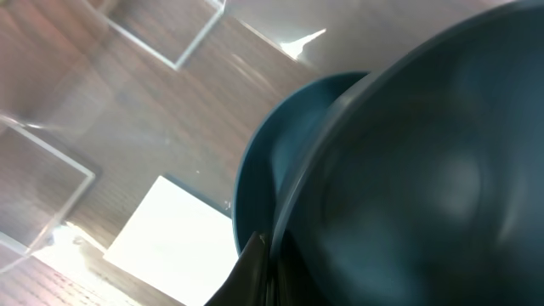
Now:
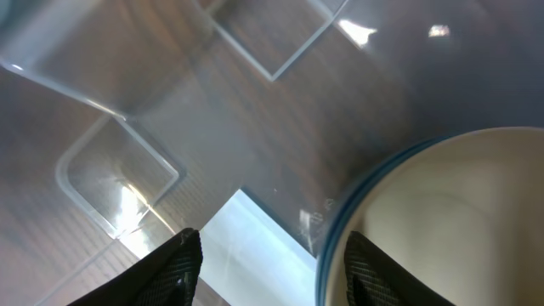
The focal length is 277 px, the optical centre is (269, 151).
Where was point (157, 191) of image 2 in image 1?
[70, 195]
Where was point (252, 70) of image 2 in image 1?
[155, 62]
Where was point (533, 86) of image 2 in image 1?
[400, 47]
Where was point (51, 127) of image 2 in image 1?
out of view
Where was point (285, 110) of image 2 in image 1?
[193, 94]
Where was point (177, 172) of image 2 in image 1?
[91, 173]
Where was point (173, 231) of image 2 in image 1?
[96, 233]
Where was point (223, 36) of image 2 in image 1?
[121, 33]
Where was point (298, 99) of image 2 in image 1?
[205, 83]
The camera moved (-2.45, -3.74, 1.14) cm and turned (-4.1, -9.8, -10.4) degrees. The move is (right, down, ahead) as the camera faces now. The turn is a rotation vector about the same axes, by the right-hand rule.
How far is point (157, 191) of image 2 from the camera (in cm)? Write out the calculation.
Match in image 1: (70, 195)
Lens distortion: small
Corrected for the turn = (70, 195) rotated by (4.1, 9.8, 10.4) degrees = (133, 143)
Disparity in y = 143 - 191 = -48 px
Pixels from centre = 143 - 151 = -8 px
Depth = (focal length · move down - pixels from centre · move ahead) / disparity = (277 · (-3.74) - (-8) · 1.14) / (-48) = (-1035.98 - (-9.12)) / (-48) = -1026.86 / (-48) = 21.4 cm
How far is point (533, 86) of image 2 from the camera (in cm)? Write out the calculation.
Match in image 1: (400, 47)
Lens distortion: small
Corrected for the turn = (400, 47) rotated by (4.1, 9.8, 10.4) degrees = (491, 44)
Disparity in x = 491 - 533 = -42 px
Pixels from centre = 491 - 269 = 222 px
Depth = (focal length · move right - pixels from centre · move ahead) / disparity = (277 · (-2.45) - 222 · 1.14) / (-42) = (-678.65 - 253.08) / (-42) = -931.73 / (-42) = 22.2 cm
